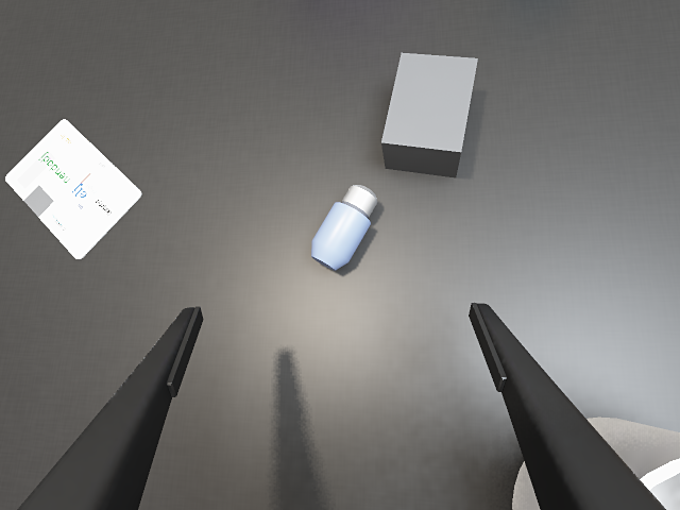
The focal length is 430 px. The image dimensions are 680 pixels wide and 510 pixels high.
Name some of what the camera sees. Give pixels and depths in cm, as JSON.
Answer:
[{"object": "block", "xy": [428, 114], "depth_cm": 20.9}, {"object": "card", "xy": [72, 188], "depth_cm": 26.6}, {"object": "plug", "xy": [343, 227], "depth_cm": 20.8}]

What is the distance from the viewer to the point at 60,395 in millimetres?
233

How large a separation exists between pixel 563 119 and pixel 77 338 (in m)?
0.288

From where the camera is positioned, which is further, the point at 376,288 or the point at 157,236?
the point at 157,236

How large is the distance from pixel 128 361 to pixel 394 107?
0.192 meters

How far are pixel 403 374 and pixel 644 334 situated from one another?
0.109 metres

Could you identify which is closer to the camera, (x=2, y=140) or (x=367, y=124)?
(x=367, y=124)

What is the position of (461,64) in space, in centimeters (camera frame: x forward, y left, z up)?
(21.3, -6.0, 9.4)

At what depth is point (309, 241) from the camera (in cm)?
23.2

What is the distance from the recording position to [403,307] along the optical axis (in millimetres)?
215

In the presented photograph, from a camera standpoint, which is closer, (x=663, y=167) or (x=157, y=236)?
(x=663, y=167)

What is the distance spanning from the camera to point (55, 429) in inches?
9.01

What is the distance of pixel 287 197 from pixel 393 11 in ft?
0.432

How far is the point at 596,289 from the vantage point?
202 millimetres

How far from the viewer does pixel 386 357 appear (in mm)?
210

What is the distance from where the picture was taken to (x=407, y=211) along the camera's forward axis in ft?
0.745

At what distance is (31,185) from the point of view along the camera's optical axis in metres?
0.272

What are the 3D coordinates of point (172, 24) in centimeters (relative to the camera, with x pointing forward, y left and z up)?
(28.8, 11.1, 15.3)
